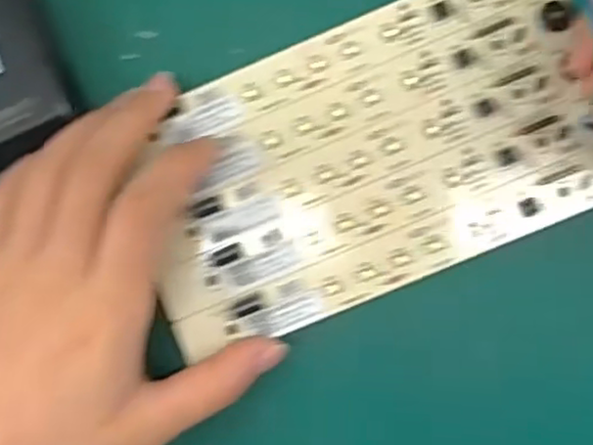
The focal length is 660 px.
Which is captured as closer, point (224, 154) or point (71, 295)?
point (71, 295)

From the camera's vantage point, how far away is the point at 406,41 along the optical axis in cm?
24.8

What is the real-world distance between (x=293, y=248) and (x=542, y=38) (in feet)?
0.402

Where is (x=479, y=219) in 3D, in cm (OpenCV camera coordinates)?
(6.9, -0.1, 24.8)

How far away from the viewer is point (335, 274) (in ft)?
0.828

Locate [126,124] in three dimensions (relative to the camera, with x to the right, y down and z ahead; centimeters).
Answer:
(-6.1, -3.5, 23.6)

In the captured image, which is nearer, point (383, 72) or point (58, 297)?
point (58, 297)

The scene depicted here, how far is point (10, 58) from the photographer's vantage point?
245mm

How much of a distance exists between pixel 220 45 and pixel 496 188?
124 millimetres

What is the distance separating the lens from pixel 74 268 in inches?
8.75

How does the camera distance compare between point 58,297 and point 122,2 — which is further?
point 122,2

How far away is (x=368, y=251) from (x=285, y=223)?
0.033 meters

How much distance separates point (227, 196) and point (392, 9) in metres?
0.096

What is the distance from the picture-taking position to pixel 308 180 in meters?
0.252

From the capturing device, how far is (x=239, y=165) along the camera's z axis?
0.255m

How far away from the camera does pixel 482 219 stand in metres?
0.248

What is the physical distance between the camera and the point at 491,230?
0.815 ft

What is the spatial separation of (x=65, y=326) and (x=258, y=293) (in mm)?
71

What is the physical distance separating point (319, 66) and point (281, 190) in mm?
50

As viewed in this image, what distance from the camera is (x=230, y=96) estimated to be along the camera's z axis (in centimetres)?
25.4

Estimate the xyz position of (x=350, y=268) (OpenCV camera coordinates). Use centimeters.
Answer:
(2.1, 1.7, 25.2)
